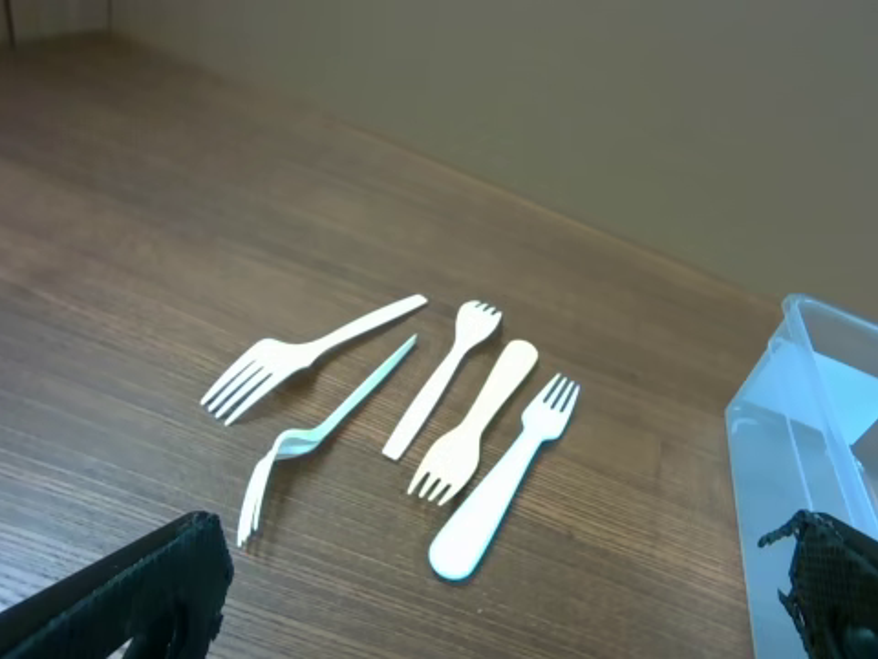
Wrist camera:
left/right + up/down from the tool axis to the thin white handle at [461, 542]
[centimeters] 2.4 cm to the left, 13.9 cm down
